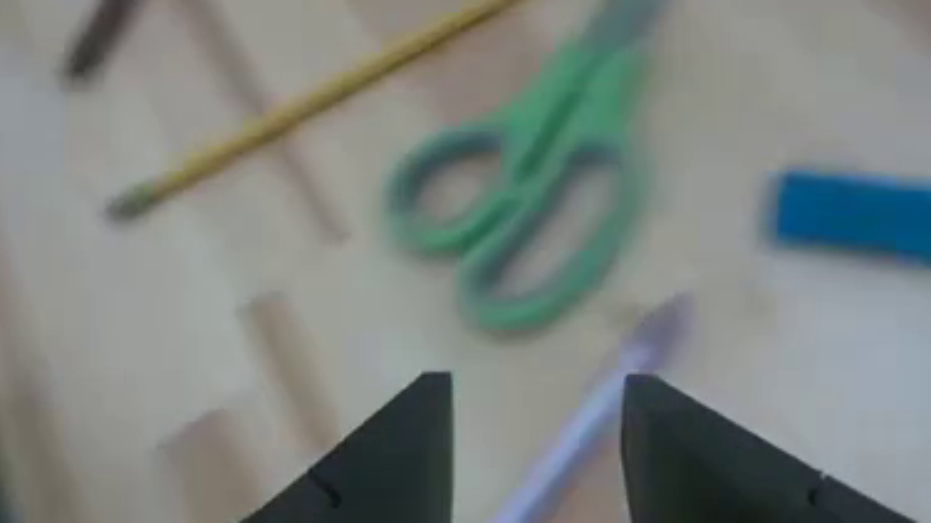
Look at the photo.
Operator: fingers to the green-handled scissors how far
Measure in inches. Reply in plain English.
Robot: Right now, the green-handled scissors is 6 in from the gripper tips.
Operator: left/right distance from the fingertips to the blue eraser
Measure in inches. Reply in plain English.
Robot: The side offset from the fingertips to the blue eraser works out to 4 in to the right.
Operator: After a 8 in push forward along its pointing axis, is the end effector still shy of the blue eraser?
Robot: no
